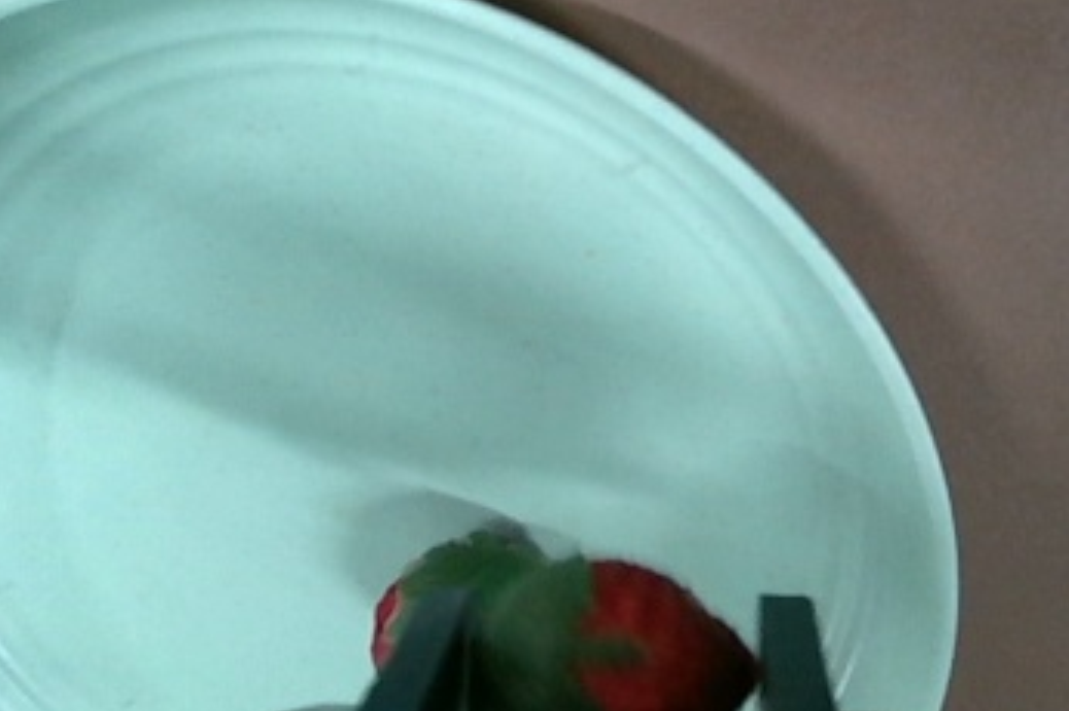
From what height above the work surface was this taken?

It's 6.9 inches up.

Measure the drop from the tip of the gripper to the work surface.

The drop is 1.9 inches.

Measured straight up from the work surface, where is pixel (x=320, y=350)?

Its height is 0.0 inches.

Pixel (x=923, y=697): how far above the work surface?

Its height is 1.1 inches.

